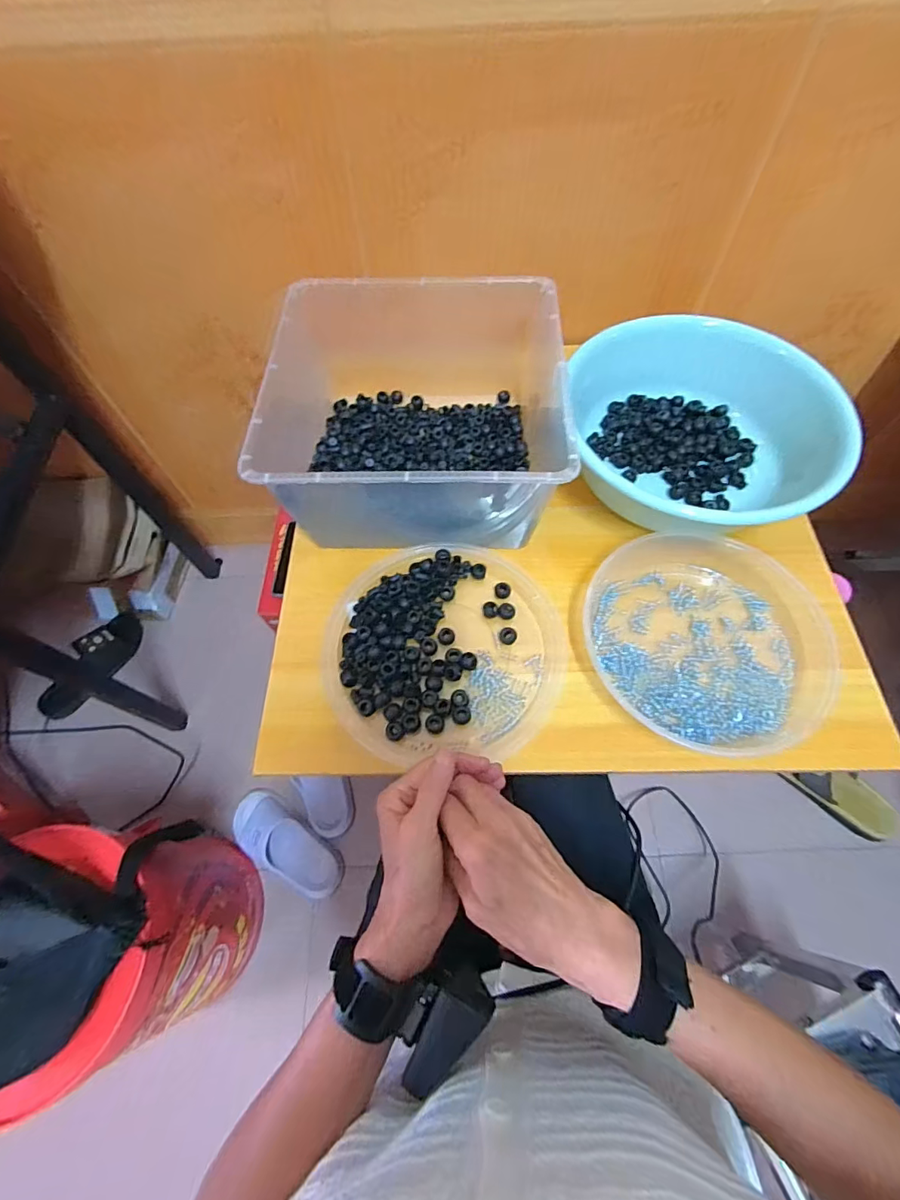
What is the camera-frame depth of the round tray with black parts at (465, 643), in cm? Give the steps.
Edges: (321, 658), (568, 658)
Actual span across the line of sight ≈ 24.9 cm
Span in pixels = 568 - 321 = 247 px
Focal length ≈ 490 px
Distance from the camera = focal length * actual span / span in pixels = 490 * 24.9 / 247 = 49.4 cm
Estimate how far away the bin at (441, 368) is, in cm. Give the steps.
Edges: (236, 467), (579, 464)
Actual span across the line of sight ≈ 39.0 cm
Span in pixels = sqrt((579 - 236)^2 + (467 - 464)^2) = 343 px
Distance from the camera = focal length * actual span / span in pixels = 490 * 39.0 / 343 = 55.7 cm
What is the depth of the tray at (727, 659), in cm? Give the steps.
Edges: (584, 643), (837, 643)
Actual span across the line of sight ≈ 25.2 cm
Span in pixels = 837 - 584 = 253 px
Distance from the camera = focal length * actual span / span in pixels = 490 * 25.2 / 253 = 48.8 cm
